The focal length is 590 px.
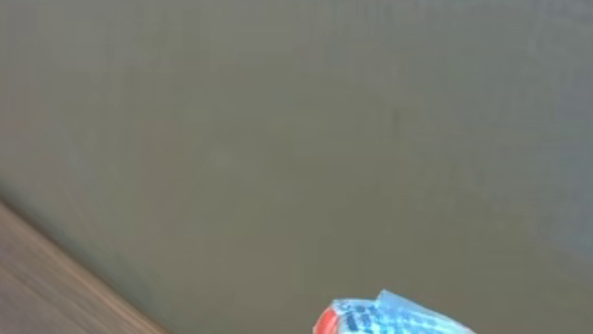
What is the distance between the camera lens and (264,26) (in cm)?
29.9

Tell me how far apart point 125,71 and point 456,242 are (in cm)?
24.1

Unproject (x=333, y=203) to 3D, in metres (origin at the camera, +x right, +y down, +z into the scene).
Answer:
(0.018, 0.017, 0.278)

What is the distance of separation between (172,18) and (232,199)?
10.6 cm

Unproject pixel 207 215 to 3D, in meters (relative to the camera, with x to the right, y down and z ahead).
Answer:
(-0.048, 0.028, 0.344)

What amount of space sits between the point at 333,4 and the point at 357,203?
0.09 m

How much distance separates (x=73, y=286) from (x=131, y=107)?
0.12 m

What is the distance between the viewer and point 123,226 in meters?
0.40

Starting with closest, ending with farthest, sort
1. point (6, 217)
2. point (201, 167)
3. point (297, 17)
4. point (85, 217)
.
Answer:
point (297, 17) < point (201, 167) < point (85, 217) < point (6, 217)

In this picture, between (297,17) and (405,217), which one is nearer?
(405,217)

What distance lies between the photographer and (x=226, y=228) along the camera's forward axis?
33.3 cm

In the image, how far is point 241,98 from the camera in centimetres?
31.6

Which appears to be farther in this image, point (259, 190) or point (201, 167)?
point (201, 167)

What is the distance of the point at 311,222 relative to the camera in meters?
0.29

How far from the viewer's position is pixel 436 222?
0.788 ft

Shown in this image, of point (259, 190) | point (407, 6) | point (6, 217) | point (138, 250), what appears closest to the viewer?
point (407, 6)

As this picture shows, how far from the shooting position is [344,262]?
27.7 cm

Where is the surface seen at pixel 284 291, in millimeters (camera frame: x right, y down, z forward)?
(-5, 65, 307)

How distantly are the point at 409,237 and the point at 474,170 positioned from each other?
1.72 inches

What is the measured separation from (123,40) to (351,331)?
0.33 metres

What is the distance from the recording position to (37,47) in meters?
0.45

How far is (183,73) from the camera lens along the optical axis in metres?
0.35

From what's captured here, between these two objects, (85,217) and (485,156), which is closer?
(485,156)
